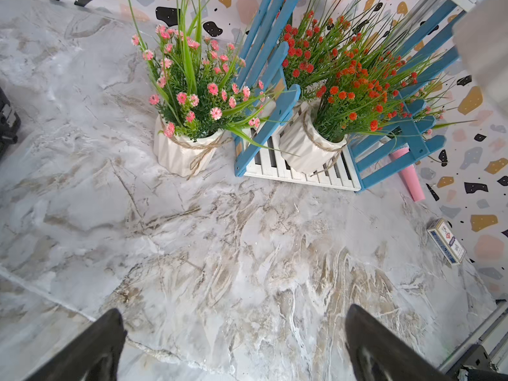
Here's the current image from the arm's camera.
Is the pink plant located at <215, 111> rightward of where the gripper currently is?
no
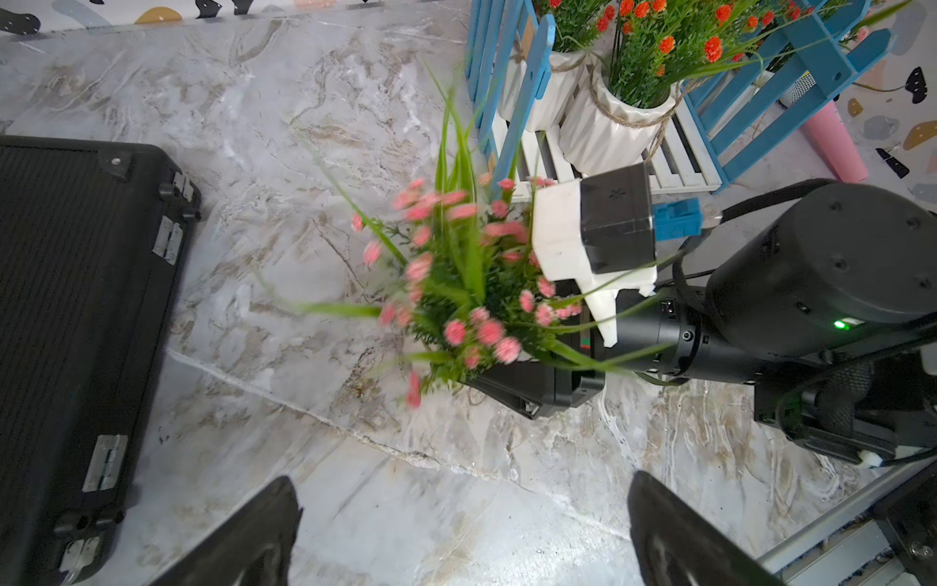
Is the black case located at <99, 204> rightward of where the gripper currently is?
no
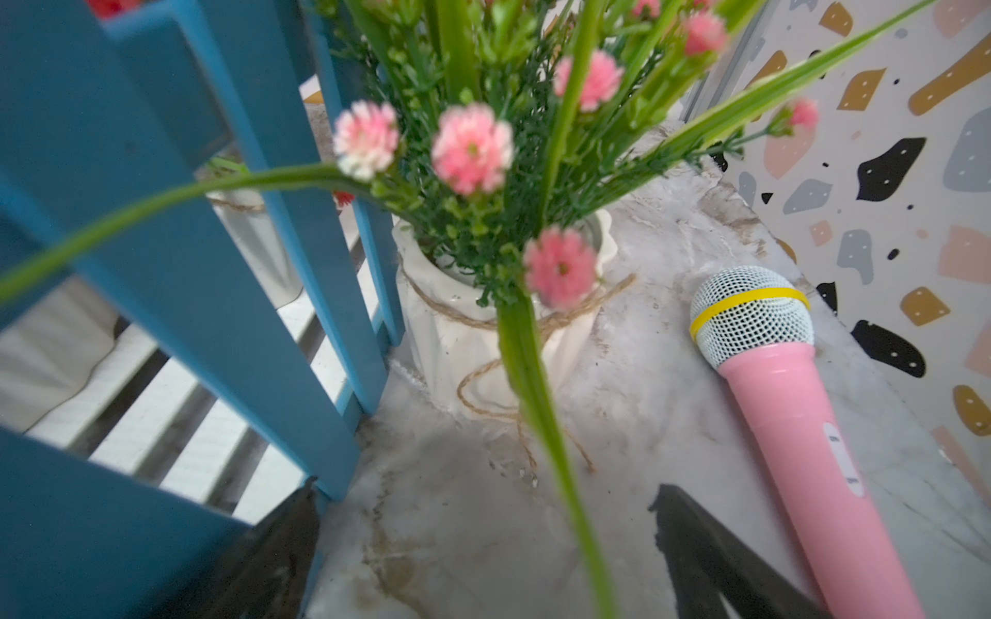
Is the microphone rightward of where the gripper currently is?
yes
